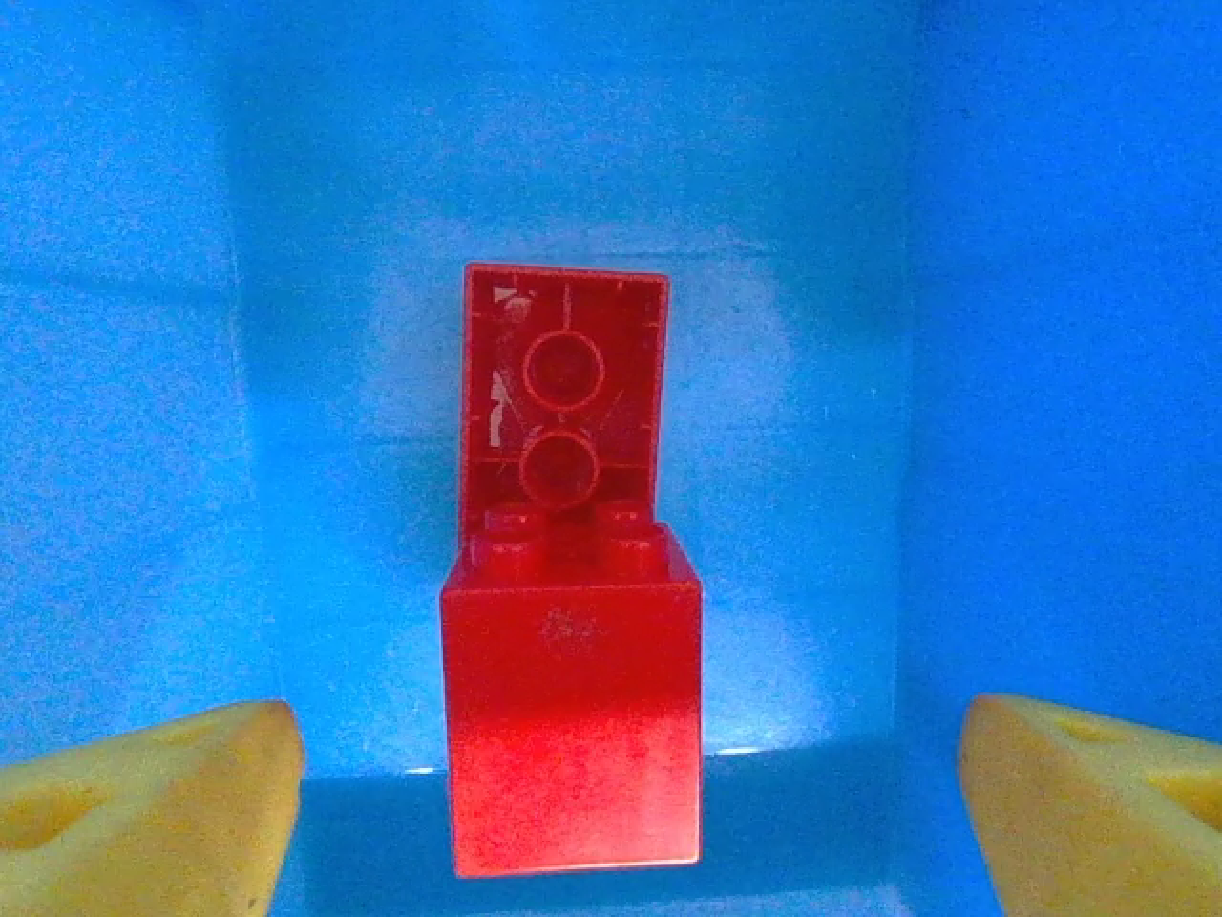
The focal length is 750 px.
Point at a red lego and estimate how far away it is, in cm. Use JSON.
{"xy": [569, 707], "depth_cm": 9.7}
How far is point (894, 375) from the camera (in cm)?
14.9
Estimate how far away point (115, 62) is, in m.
0.110
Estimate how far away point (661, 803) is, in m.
0.100
